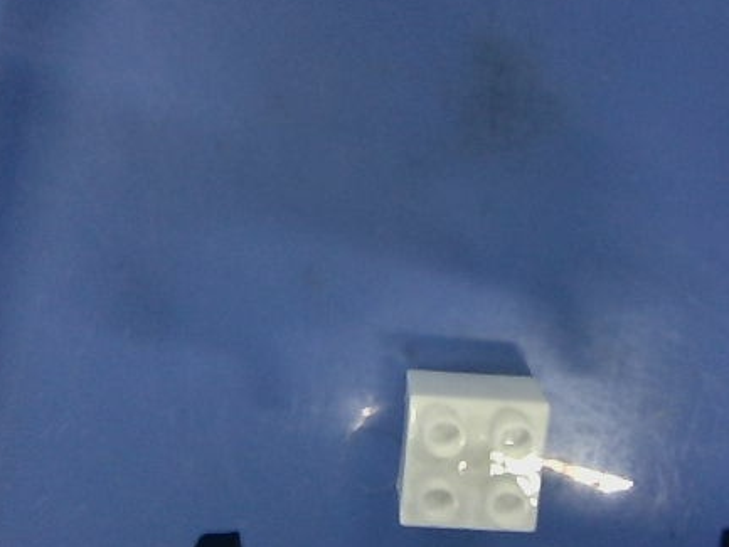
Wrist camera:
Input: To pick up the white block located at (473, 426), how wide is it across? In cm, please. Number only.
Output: 3.3
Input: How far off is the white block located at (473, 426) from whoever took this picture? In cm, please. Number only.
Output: 18.5
